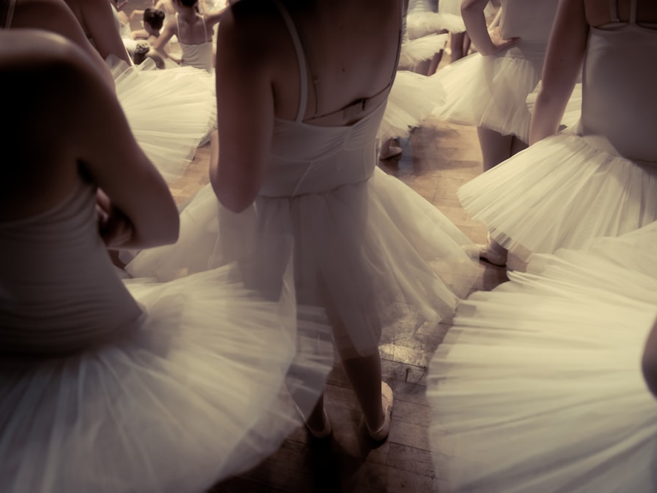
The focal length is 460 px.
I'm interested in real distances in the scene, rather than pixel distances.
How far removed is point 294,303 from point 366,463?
74cm

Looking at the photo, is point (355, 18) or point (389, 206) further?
point (389, 206)

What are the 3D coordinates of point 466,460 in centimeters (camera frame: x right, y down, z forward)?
(24, 37, 78)

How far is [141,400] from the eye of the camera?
77cm

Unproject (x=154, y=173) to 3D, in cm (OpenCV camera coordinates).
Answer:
(-28, -12, 76)

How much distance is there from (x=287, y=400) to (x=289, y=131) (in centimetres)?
53

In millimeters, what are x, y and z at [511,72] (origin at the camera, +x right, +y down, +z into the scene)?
(775, -740, 1926)

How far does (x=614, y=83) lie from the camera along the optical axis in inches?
41.8

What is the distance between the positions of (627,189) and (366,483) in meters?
1.09

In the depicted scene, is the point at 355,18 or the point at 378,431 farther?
the point at 378,431

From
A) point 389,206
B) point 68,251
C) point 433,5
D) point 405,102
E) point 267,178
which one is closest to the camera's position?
point 68,251

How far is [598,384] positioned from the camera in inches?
27.5

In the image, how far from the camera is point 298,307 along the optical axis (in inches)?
40.3

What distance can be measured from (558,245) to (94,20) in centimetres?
160

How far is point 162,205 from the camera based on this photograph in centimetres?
80

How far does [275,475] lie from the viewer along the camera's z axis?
1409 mm

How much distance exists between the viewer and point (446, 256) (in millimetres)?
1329

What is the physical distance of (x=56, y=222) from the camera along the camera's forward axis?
660 millimetres

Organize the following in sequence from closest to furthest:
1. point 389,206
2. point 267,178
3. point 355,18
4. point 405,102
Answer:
point 355,18, point 267,178, point 389,206, point 405,102

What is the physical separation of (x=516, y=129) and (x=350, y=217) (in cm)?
114

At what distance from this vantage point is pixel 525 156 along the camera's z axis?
4.42ft

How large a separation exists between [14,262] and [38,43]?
30cm

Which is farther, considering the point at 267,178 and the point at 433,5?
the point at 433,5
